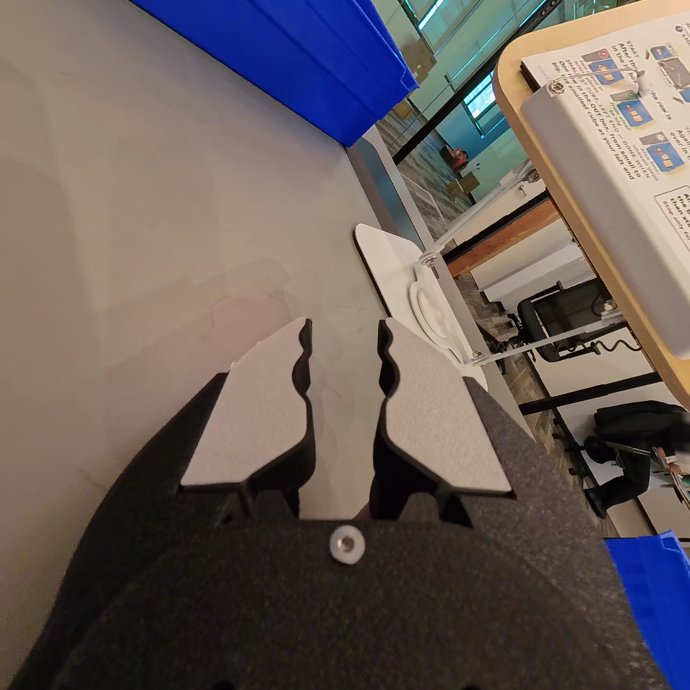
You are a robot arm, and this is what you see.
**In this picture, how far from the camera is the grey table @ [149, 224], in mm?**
144 millimeters.

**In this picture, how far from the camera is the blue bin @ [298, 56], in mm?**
265 millimeters.

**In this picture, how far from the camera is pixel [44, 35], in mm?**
146 millimeters.

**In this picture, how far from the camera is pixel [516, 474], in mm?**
65 millimeters.

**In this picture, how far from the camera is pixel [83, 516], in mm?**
89 millimeters.

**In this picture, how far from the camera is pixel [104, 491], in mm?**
94 millimeters.

